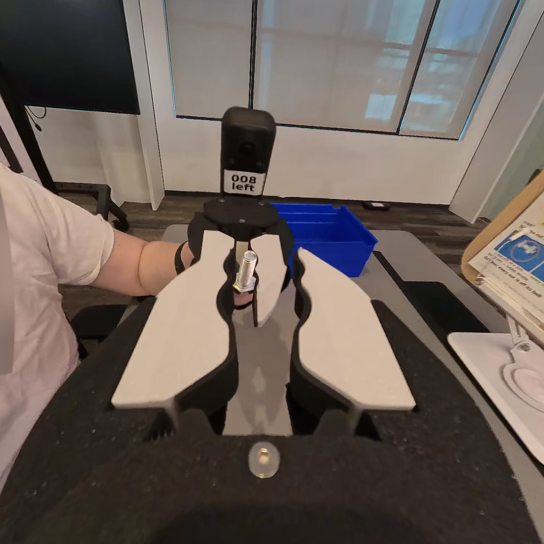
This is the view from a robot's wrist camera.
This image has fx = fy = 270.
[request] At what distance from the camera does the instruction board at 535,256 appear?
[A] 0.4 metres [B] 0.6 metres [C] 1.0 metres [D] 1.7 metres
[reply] [A] 0.4 metres
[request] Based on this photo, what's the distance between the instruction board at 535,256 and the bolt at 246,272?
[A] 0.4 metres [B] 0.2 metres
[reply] [A] 0.4 metres
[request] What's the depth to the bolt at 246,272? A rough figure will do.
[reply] 0.2 metres
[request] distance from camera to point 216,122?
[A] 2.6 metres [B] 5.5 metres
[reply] [A] 2.6 metres
